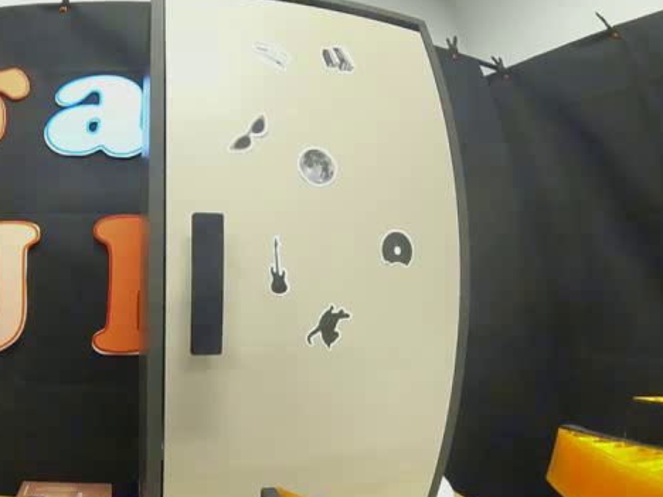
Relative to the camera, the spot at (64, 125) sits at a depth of 0.826 m.
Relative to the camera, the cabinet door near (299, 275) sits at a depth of 0.460 m.
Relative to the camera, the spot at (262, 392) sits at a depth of 0.434 m.
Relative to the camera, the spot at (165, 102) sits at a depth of 0.431 m.
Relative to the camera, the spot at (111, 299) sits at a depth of 0.788 m.
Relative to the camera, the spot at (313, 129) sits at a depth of 0.486 m.
